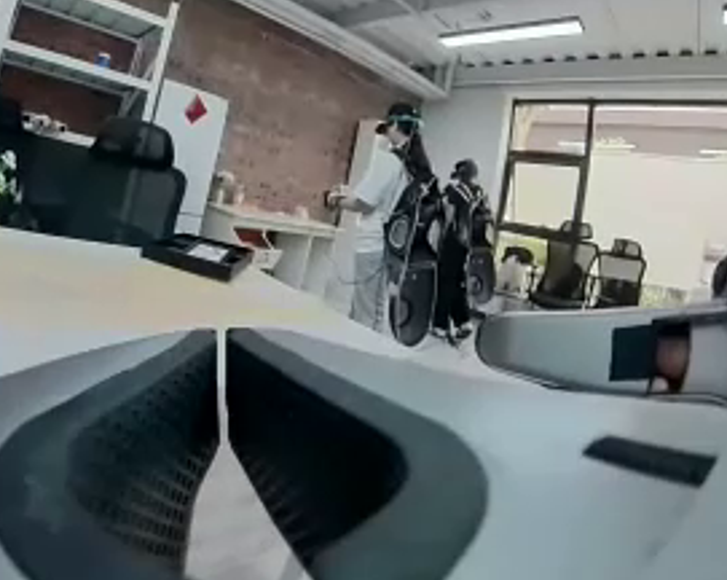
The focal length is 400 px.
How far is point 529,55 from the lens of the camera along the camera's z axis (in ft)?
13.178

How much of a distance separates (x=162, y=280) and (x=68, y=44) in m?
2.407

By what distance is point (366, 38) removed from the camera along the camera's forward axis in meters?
3.924

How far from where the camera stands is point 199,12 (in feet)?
8.107

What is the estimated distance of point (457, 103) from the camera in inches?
190.76

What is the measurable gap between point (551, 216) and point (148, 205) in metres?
4.434

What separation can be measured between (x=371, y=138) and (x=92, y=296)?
3.957 m

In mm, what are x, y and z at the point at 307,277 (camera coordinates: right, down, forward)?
(-504, -100, 3828)

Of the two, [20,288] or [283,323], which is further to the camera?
[283,323]

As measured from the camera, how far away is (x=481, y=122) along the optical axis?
4.748m

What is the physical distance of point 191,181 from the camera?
7.872ft

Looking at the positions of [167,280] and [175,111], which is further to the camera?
[175,111]

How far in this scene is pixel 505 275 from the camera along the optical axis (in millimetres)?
4587

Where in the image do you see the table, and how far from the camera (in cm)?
(30, 272), 51.8 cm

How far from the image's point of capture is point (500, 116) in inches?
182.35

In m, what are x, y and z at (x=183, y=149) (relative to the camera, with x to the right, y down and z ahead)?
(-1.104, -0.846, 2.266)

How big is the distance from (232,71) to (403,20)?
71.03 inches

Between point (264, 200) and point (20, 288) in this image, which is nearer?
point (20, 288)
